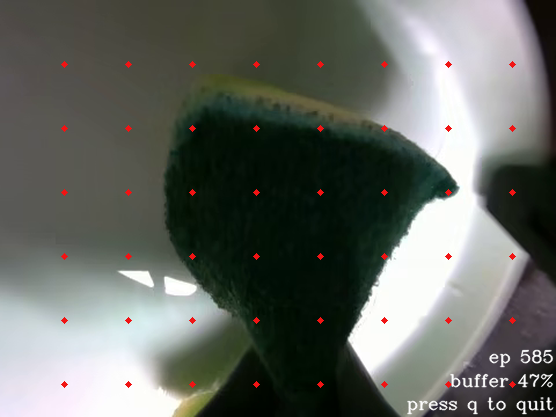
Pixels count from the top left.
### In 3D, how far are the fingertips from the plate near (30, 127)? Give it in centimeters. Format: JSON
{"result_cm": 7.4}

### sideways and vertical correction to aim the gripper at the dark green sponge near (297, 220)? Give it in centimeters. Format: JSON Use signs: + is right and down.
{"right_cm": 0.1, "down_cm": -4.2}

